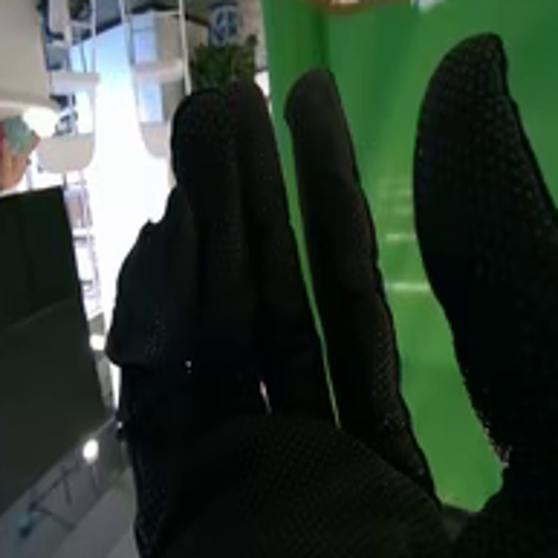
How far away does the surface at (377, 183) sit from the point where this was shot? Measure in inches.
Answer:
51.6 in.
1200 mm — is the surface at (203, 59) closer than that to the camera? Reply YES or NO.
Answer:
NO.
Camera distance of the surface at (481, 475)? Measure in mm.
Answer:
1262 mm.
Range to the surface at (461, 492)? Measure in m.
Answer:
1.300 m.
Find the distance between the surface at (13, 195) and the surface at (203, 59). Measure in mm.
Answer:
2300 mm.
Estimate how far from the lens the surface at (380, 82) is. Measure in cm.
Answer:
124.9 cm.
